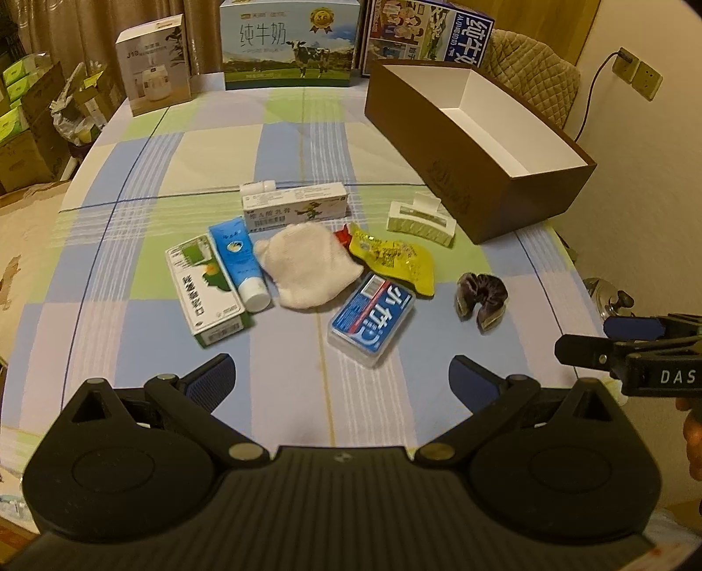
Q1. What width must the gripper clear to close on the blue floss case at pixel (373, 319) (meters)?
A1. About 0.05 meters

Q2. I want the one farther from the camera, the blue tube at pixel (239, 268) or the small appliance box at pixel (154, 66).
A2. The small appliance box

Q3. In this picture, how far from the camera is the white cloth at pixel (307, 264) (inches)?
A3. About 12 inches

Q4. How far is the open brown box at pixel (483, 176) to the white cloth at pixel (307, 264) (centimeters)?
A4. About 23 centimeters

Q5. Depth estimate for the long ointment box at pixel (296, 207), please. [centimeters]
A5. About 37 centimeters

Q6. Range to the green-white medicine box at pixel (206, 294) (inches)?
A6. About 12 inches

